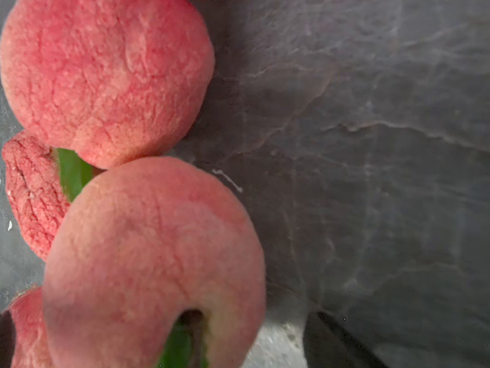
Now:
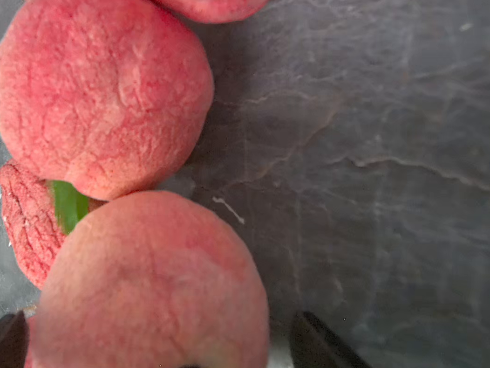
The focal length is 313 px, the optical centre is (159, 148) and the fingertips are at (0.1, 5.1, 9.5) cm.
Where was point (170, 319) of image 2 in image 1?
[175, 263]
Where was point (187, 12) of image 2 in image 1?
out of view
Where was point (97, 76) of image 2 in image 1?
[105, 42]
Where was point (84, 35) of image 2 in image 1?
[93, 2]
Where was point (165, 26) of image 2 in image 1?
out of view
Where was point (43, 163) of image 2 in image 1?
[51, 129]
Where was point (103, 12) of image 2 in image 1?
out of view
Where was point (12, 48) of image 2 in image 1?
[23, 17]
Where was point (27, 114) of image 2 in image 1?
[37, 80]
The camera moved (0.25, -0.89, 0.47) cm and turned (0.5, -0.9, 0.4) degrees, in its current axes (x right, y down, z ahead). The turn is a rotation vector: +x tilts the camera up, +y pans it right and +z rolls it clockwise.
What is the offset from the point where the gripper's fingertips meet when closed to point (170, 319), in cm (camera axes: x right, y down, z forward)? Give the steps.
Same point in image 1: (175, 263)
Lens distortion: small
Corrected for the turn = (175, 263) rotated by (-0.5, 0.9, -0.4) degrees = (181, 266)
Disparity in y = 266 - 319 = -53 px
Pixels from centre = 266 - 148 = 118 px
Depth = (focal length * move down - pixels from centre * move ahead) / disparity = (313 * (-0.89) - 118 * 0.47) / (-53) = (-278.57 - 55.46) / (-53) = -334.03 / (-53) = 6.3 cm
Right of the camera ≈ 0.2 cm
Down from the camera ≈ 3.2 cm
From the fingertips = (right, down, depth) - fingertips = (0.2, 3.2, 6.3) - (0.1, 5.1, 9.5) = (0.1, -1.9, -3.2) cm
Between the fingers? no
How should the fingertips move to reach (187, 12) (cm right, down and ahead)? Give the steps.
Same point in image 1: out of view, so can't triangulate
Estimated depth ≈ 9.8 cm
Right of the camera ≈ 0.9 cm
Down from the camera ≈ -4.0 cm
From the fingertips = (right, down, depth) - fingertips = (0.9, -4.0, 9.8) - (0.1, 5.1, 9.5) = (0.8, -9.1, 0.3) cm
Between the fingers? no
